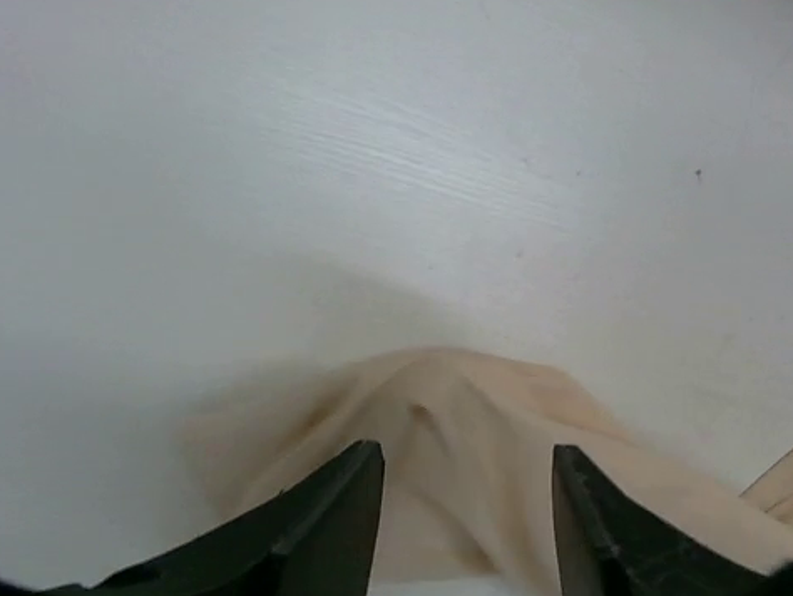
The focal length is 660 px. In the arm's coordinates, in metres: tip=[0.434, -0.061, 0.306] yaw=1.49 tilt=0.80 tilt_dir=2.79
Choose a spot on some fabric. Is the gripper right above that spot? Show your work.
Fabric: at (450, 411)
Going straight down, the gripper lands at: (362, 355)
Error right in the picture: about 0.055 m
Error up in the picture: about -0.037 m
Picture right, in the arm's axes = (cos(yaw), sin(yaw)) = (cos(1.49), sin(1.49)) = (0.081, 0.997)
Picture up, in the arm's axes = (-sin(yaw), cos(yaw)) = (-0.997, 0.081)
Move = error right * picture right + error up * picture up = 0.055 * (0.081, 0.997) + (-0.037) * (-0.997, 0.081) = (0.041, 0.052) m
Goal = tip + move = (0.434, -0.061) + (0.041, 0.052) = (0.475, -0.009) m
Length of the move = sqrt(0.041^2 + 0.052^2) = 0.066 m
Lined up (within 0.02 m)? 0.066 >= 0.02, so no
